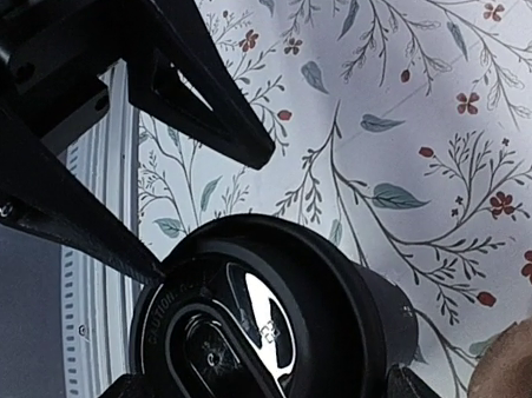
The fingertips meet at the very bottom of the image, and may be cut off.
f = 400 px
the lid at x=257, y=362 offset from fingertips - Left 2 millimeters, up 1 millimeter, forward 10 millimeters.
